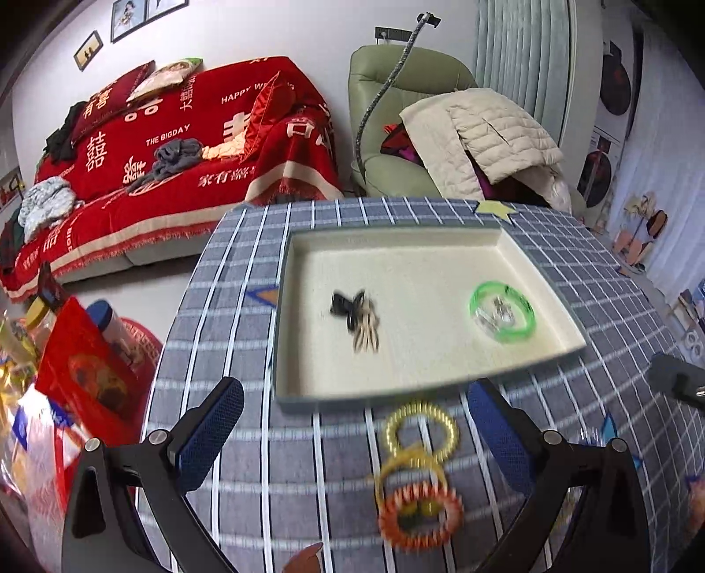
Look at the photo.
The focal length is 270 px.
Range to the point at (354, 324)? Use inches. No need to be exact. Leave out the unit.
10

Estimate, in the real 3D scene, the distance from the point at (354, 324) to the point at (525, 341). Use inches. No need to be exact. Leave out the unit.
7

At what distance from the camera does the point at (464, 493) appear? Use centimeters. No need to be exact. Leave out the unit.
15

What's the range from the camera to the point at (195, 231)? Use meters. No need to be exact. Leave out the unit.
0.90

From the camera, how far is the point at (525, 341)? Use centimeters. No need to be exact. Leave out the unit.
24

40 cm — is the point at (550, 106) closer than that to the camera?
no

